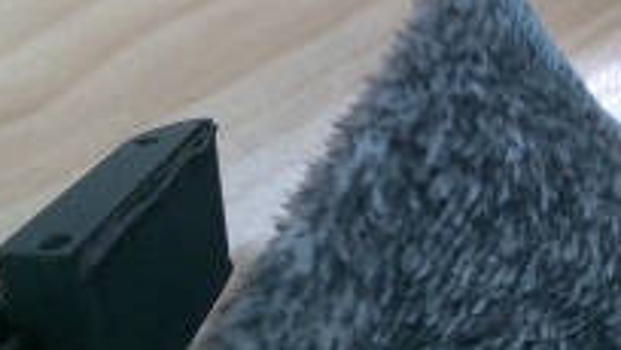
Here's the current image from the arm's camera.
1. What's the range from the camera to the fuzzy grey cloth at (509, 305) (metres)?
0.085 metres
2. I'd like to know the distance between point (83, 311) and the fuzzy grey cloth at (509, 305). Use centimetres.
5.1 centimetres
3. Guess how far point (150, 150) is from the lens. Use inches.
3.7 inches
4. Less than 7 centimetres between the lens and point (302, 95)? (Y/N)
N
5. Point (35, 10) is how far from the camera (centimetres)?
14.7 centimetres
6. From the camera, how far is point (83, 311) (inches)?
2.8 inches
